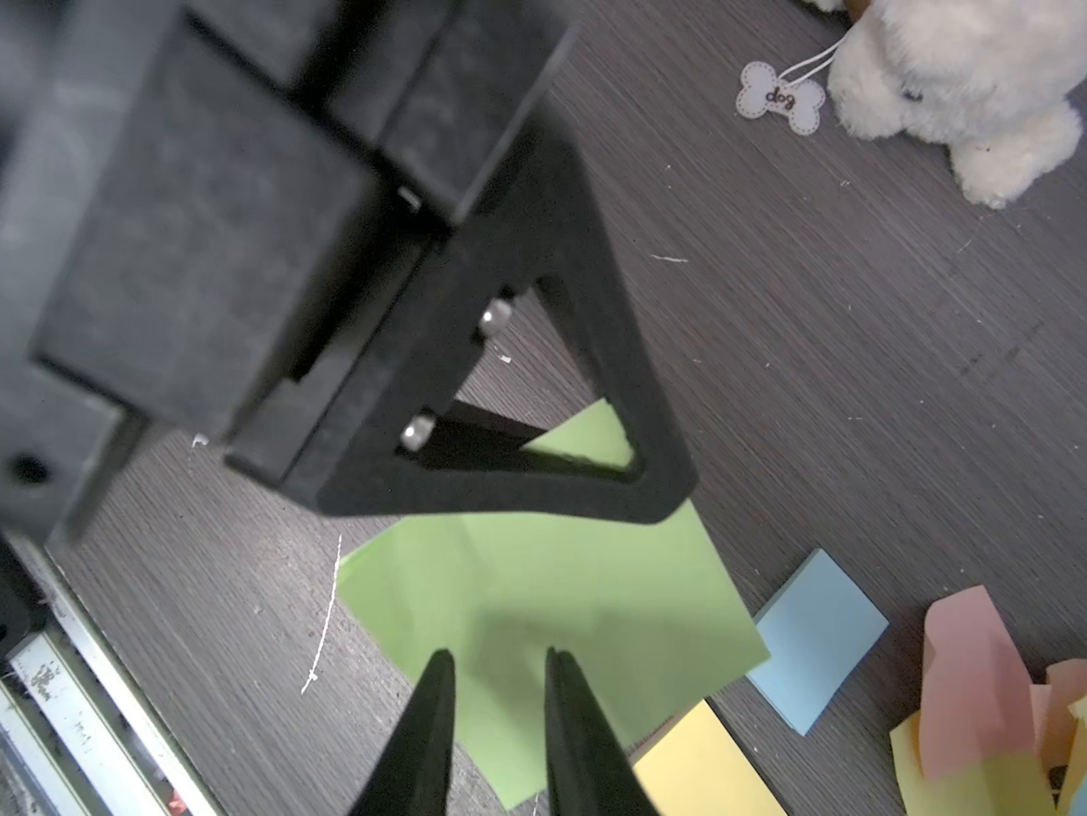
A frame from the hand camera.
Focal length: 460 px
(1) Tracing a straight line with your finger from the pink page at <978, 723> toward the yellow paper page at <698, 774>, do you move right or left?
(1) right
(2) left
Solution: (2) left
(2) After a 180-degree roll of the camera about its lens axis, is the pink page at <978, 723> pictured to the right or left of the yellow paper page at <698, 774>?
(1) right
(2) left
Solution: (2) left
